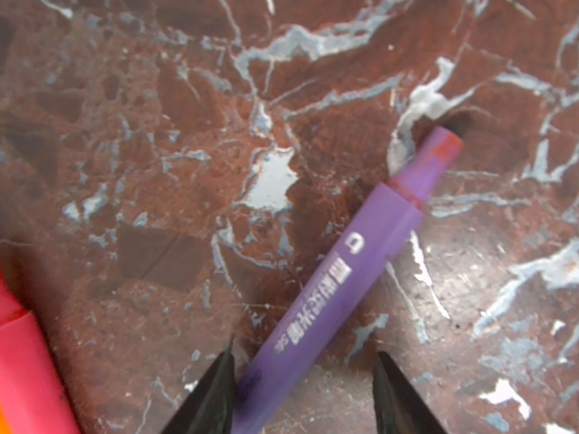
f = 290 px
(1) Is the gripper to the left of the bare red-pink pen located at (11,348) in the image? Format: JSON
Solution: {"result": false}
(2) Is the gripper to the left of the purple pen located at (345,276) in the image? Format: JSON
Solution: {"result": true}
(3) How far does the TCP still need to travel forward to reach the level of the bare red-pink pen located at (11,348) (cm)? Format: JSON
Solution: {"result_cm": 0.9}
